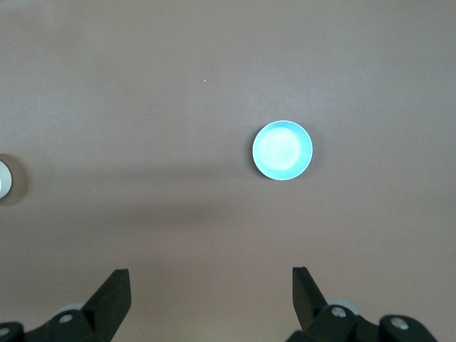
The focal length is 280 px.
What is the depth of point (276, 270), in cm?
63.7
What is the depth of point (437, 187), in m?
0.60
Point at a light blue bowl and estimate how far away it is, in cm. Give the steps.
Location: (282, 149)
Edge pixels: (252, 150), (312, 150)
Size in the image = 312 − 252 = 60 px
Physical size ≈ 12.3 cm
Distance = focal length × physical size / size in the image = 280 × 12.3 / 60 = 57.4 cm
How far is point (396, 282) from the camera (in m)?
0.63
